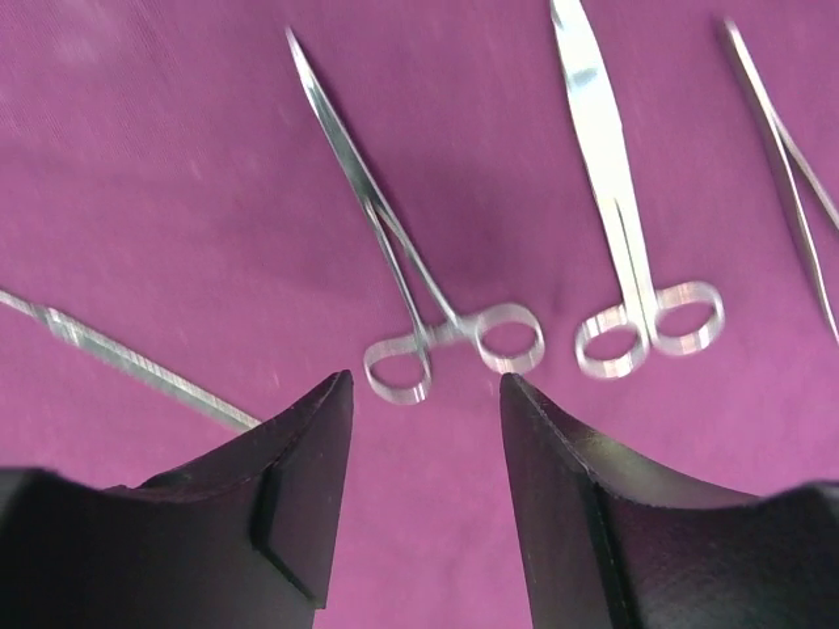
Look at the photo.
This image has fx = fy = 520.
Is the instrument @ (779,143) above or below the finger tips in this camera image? above
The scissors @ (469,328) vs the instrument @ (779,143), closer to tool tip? scissors
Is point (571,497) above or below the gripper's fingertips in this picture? below
